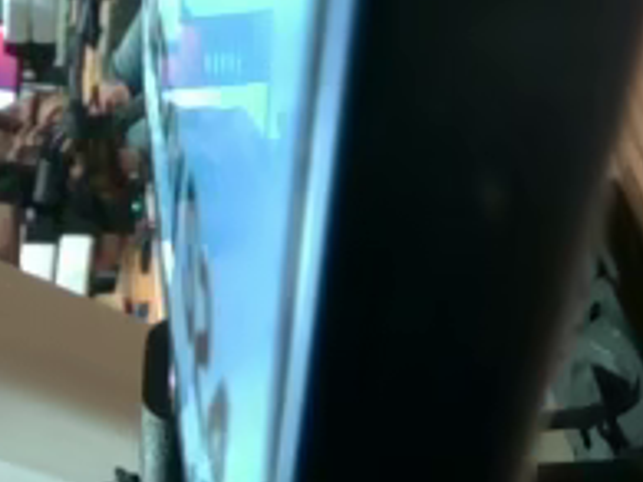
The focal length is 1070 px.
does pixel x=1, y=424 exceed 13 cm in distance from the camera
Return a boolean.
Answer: True
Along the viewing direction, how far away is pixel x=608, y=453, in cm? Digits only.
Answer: 43.9
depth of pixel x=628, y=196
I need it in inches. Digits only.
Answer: 19.2
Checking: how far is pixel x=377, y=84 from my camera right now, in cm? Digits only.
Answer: 4.5
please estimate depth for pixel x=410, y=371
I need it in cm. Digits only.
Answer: 5.1
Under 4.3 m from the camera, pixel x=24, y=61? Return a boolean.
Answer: True
